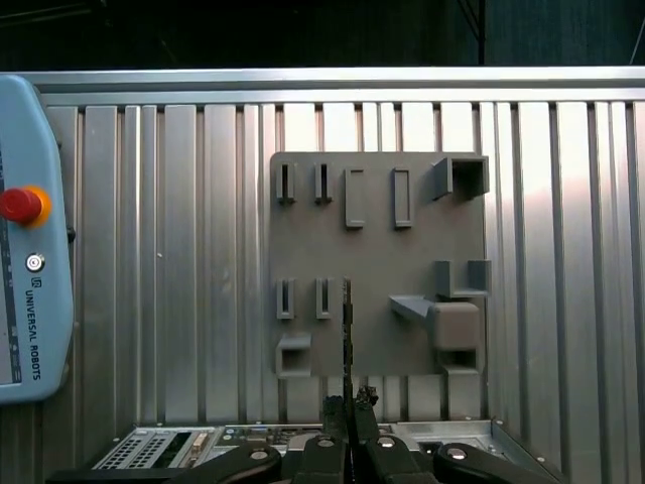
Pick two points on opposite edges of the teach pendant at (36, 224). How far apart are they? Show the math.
True size ≈ 27.5 cm
Edges: (36, 92), (36, 400)
Apparent size = 400 - 92 = 308 px
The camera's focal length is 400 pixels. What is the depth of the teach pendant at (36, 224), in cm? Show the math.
Distance from the camera = focal length × true size / apparent size = 400 × 27.5 / 308 = 35.7 cm
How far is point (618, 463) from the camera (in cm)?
38.9
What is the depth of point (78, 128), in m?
0.393
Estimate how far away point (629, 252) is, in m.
0.395
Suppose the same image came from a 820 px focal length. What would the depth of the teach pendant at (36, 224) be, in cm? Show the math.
Distance from the camera = focal length × true size / apparent size = 820 × 27.5 / 308 = 73.2 cm
